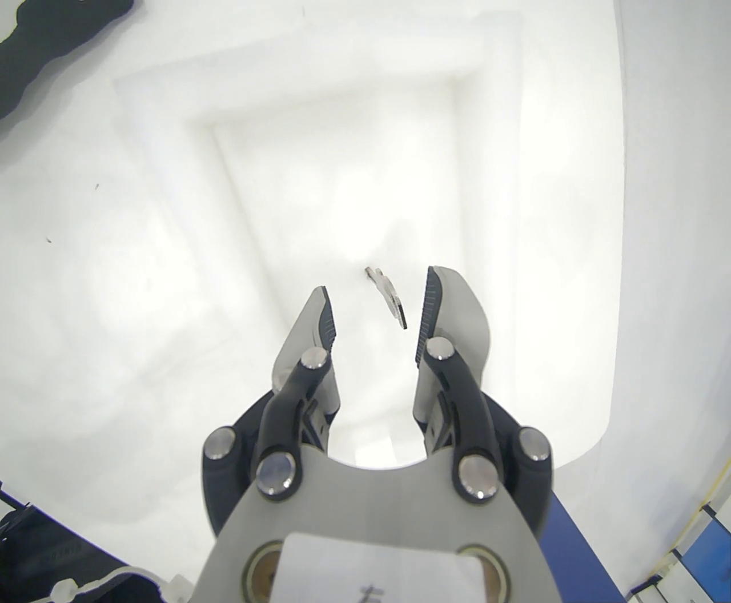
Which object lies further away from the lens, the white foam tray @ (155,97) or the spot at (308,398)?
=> The white foam tray @ (155,97).
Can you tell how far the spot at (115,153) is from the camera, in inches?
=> ~5.1 inches.
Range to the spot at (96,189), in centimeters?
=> ~13.2 centimeters.
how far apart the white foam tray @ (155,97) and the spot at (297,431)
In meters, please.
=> ~0.164 meters.
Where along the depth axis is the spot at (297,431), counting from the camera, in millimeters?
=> ~66 millimeters.
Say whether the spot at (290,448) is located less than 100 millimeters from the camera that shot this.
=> Yes.
